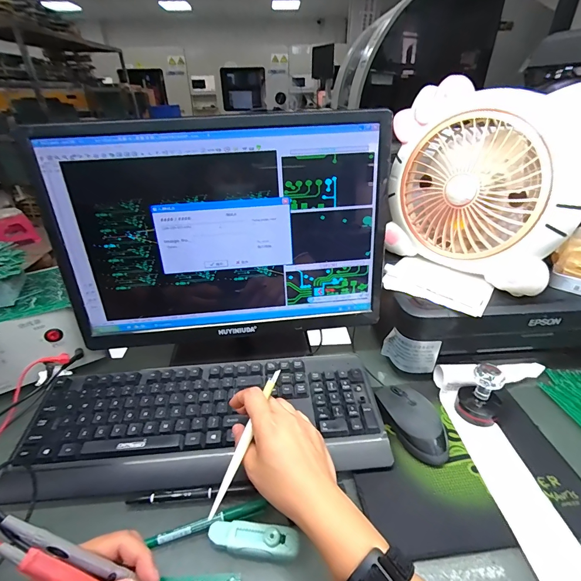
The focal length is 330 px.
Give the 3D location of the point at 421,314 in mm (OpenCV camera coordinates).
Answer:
(182, 33, 465)

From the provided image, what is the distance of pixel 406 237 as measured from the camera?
0.564m

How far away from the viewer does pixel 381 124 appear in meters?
0.416

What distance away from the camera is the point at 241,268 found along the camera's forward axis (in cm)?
47.4

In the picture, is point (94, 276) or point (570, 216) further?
point (94, 276)

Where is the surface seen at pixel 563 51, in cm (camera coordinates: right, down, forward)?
(155.7, -136.0, 190.4)

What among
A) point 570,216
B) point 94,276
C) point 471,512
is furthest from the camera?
point 94,276

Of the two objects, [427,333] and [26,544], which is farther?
[427,333]

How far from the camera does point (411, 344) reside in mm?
484

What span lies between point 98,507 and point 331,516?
0.267 metres

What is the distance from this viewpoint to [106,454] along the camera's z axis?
383 mm

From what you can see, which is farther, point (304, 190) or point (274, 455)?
point (304, 190)

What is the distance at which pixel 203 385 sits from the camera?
0.458 meters

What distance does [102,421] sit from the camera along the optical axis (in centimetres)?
41.9

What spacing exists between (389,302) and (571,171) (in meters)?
0.265

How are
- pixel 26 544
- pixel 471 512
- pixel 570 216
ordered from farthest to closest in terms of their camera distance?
1. pixel 570 216
2. pixel 471 512
3. pixel 26 544

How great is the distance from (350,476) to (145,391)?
11.24 inches

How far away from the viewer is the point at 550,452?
40.7 centimetres

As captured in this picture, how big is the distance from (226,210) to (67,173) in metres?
0.196

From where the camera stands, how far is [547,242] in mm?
420

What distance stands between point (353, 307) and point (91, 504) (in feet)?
1.326

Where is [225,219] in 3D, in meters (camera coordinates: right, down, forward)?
(-0.087, -0.094, 0.446)

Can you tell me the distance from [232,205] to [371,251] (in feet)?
0.671
